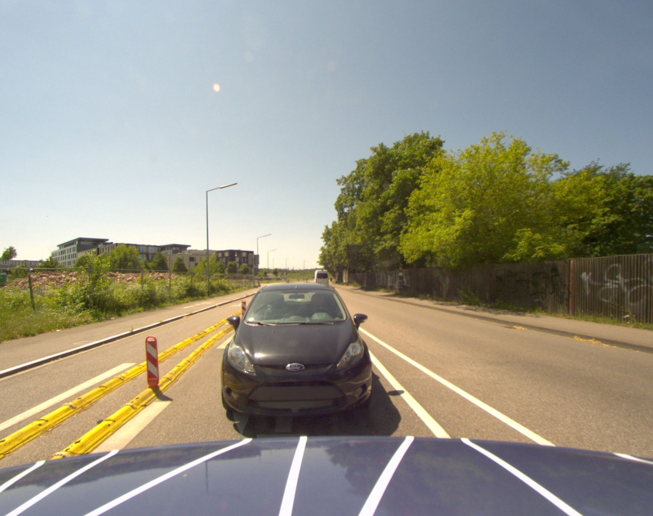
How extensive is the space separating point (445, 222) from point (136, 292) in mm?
15274

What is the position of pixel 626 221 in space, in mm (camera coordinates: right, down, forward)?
(42889, -4981, 49129)

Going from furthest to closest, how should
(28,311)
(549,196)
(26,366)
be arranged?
(549,196) → (28,311) → (26,366)

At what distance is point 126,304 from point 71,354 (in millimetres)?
7362

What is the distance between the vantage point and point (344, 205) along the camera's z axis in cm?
3537

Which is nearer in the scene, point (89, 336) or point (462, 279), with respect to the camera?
point (89, 336)

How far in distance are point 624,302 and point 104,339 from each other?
1499 cm

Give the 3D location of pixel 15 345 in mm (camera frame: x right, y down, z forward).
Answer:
(-7853, 2197, 7221)

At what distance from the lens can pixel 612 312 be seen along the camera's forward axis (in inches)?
399

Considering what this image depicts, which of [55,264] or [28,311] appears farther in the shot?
[55,264]

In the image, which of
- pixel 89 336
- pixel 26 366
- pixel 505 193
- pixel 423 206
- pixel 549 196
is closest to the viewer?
pixel 26 366

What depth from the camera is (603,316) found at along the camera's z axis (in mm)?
10393

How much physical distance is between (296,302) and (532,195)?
15.8 meters

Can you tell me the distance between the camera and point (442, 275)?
20.2 meters

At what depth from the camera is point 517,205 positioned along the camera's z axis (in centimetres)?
1451

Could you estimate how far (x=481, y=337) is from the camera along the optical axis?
913cm

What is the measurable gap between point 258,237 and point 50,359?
4729cm

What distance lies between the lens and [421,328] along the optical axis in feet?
34.3

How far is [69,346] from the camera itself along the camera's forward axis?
286 inches

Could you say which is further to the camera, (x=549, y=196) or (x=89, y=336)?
(x=549, y=196)

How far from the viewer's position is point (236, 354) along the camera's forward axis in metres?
3.23

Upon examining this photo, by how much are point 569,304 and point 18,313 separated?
69.4ft

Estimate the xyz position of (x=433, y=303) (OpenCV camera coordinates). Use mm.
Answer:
(6015, 2657, 18230)
